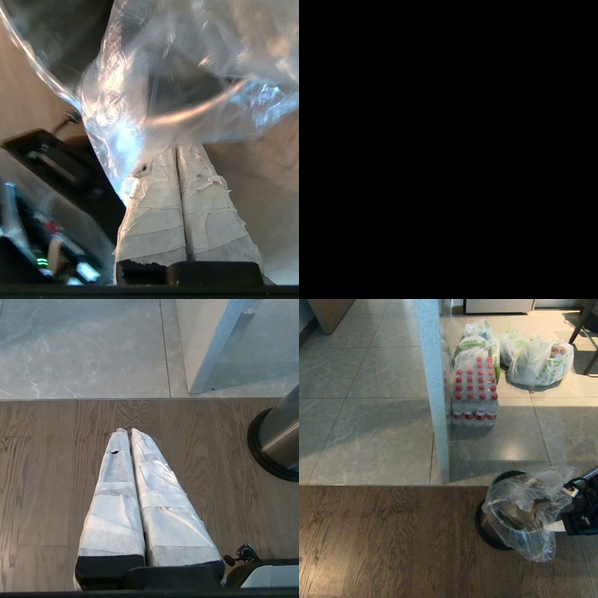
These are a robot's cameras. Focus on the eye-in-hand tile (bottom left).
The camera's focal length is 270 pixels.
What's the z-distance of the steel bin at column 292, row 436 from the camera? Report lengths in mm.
It's roughly 707mm from the lens.
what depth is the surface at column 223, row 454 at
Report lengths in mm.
Roughly 818mm.
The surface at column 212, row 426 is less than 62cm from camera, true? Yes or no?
no
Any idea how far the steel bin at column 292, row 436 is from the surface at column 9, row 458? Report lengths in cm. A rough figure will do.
Approximately 74cm.
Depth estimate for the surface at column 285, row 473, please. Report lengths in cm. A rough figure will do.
Roughly 80cm.
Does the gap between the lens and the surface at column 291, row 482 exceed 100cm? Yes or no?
no
